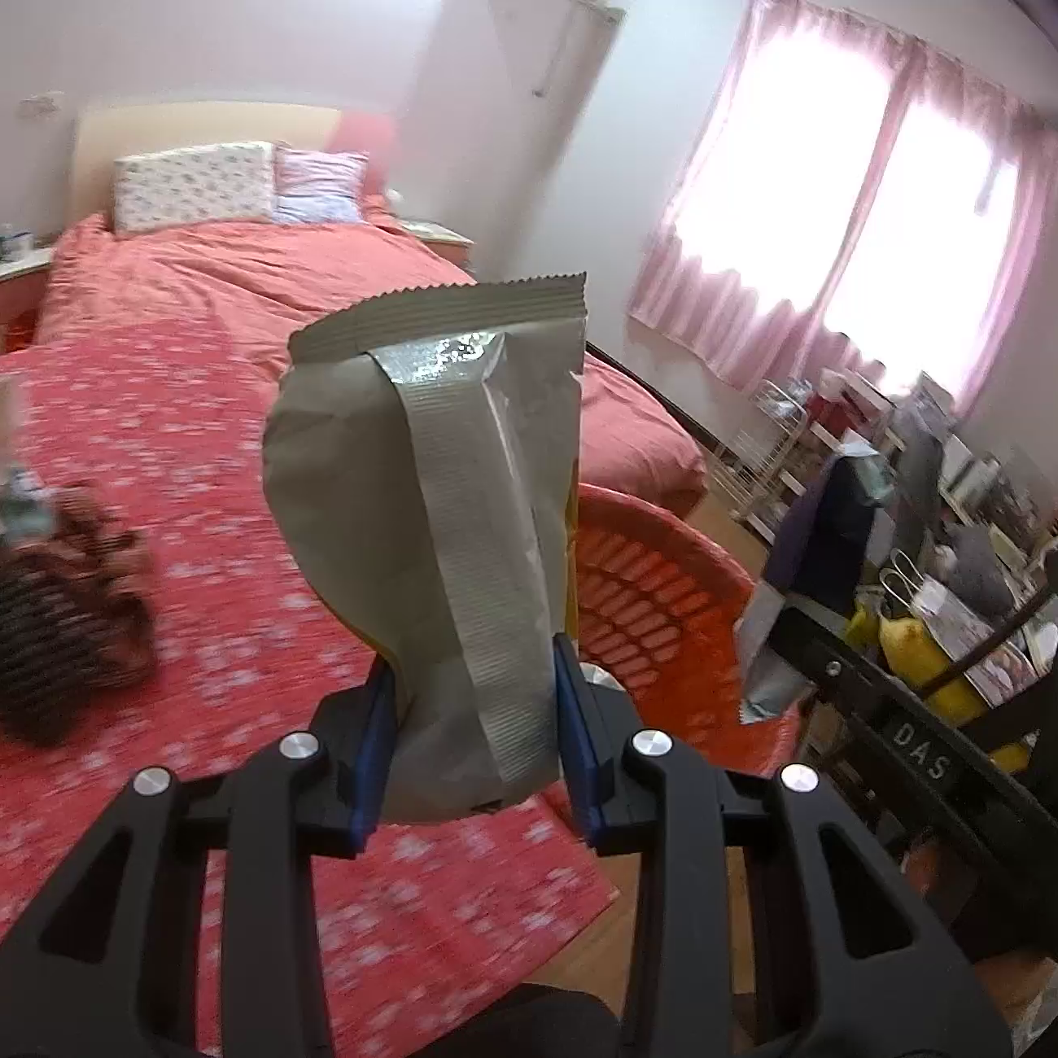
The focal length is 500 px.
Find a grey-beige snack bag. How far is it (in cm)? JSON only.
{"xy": [432, 489], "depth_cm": 8.5}
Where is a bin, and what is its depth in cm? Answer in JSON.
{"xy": [652, 587], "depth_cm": 43.3}
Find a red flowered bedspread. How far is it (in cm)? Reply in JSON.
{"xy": [172, 456], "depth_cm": 28.0}
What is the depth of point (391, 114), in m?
1.795
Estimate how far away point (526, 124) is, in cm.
223.1
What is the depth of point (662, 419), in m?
1.197
